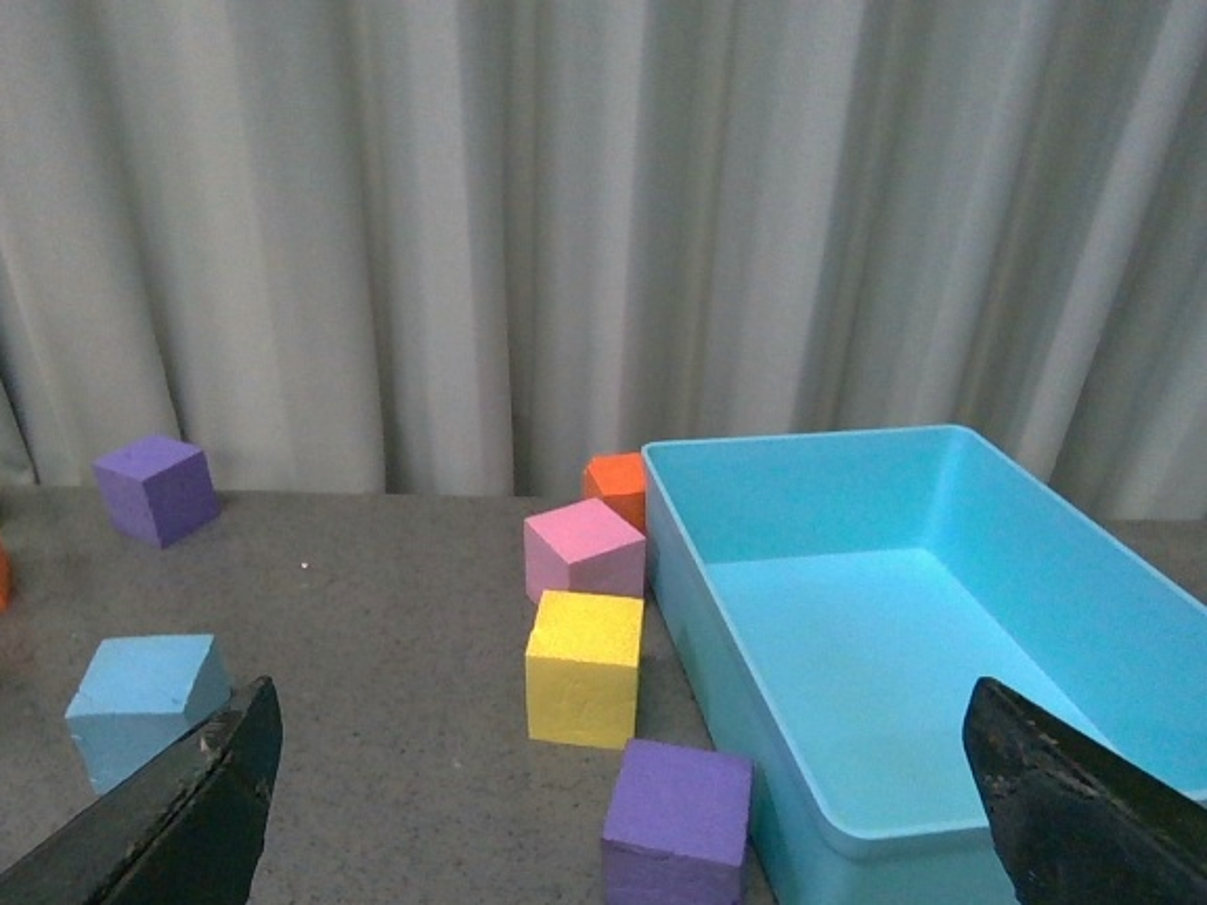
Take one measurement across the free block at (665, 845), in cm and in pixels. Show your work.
True size: about 5.7 cm
Endpoints: (602, 840), (744, 852)
Size in pixels = sqrt((744 - 602)^2 + (852 - 840)^2) = 143 px
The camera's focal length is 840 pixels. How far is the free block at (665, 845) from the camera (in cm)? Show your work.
Depth = focal length * true size / size in pixels = 840 * 5.7 / 143 = 33.5 cm
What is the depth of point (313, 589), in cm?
60.5
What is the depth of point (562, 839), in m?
0.415
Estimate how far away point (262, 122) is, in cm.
57.0
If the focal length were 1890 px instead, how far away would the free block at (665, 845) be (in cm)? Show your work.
Depth = focal length * true size / size in pixels = 1890 * 5.7 / 143 = 75.3 cm
